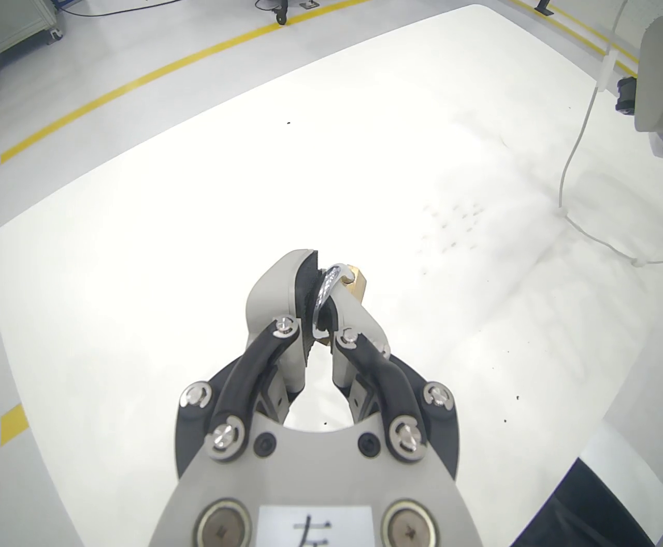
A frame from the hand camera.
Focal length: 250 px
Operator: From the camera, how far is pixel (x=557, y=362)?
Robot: around 0.247 m
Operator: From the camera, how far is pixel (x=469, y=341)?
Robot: around 0.250 m
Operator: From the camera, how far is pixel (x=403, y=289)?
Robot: around 0.263 m
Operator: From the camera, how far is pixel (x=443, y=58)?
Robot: around 0.398 m
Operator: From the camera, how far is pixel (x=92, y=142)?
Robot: around 1.288 m
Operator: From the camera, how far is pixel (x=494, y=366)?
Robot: around 0.243 m
